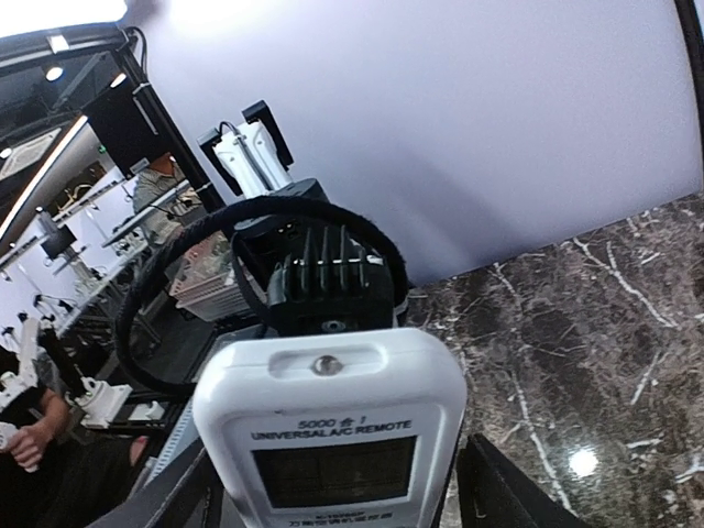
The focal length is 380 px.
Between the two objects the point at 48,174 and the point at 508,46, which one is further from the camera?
the point at 48,174

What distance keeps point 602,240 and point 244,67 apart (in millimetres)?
712

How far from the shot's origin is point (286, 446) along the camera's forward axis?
0.07m

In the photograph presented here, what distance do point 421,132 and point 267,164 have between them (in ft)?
1.14

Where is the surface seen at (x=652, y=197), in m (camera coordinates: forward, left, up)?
(0.559, -0.612, 0.133)

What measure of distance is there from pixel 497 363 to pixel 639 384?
204 millimetres

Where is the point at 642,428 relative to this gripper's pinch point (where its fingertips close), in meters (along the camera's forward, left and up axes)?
(0.200, -0.329, -0.127)

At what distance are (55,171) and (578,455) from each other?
17.294ft

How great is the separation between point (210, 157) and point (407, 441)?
0.41 m

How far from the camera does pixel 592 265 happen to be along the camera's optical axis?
0.53 m

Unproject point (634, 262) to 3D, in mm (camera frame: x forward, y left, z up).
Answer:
(480, -469, 4)

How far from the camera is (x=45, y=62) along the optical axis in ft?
1.33

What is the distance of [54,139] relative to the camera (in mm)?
3951

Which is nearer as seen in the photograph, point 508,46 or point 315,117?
point 508,46

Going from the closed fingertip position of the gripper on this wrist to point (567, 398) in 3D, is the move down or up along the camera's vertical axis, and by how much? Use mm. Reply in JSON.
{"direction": "down", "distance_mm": 111}

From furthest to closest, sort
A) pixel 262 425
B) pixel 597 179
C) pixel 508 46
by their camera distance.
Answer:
pixel 597 179, pixel 508 46, pixel 262 425

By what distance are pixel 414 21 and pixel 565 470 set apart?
2.061 feet

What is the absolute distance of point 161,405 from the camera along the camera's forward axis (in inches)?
31.86

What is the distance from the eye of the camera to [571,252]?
580mm

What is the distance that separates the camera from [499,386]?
455 mm

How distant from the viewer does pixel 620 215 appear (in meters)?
0.59

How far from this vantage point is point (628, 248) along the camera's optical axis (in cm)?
50.8

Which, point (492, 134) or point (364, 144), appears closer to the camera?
point (492, 134)

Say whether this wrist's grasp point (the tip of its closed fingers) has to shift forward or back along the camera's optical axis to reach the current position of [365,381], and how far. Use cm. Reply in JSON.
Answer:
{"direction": "back", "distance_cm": 2.4}

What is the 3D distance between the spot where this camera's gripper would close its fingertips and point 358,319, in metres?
0.04

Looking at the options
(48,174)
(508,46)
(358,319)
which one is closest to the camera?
(358,319)

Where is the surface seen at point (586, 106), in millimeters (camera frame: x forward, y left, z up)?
(519, -425, 275)
